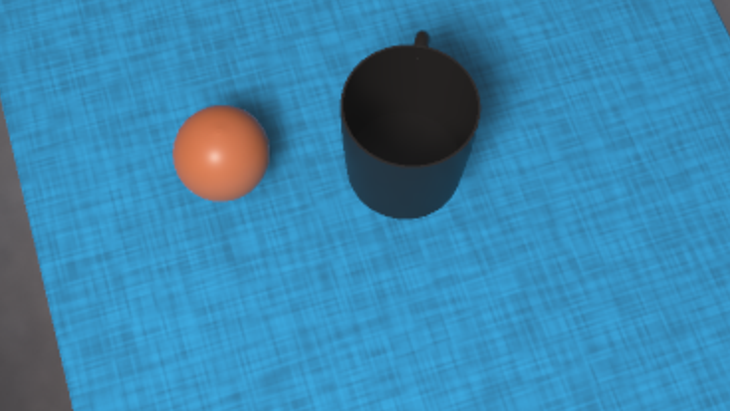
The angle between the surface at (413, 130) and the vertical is 90°.
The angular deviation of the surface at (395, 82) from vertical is 3°.
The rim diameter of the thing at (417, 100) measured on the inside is 9 cm.
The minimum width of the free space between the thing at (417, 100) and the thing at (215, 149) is 5 cm.
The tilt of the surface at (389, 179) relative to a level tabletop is 88°.
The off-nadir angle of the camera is 25°.
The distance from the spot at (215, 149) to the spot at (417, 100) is 16 cm.
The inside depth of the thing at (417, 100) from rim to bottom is 9 cm.
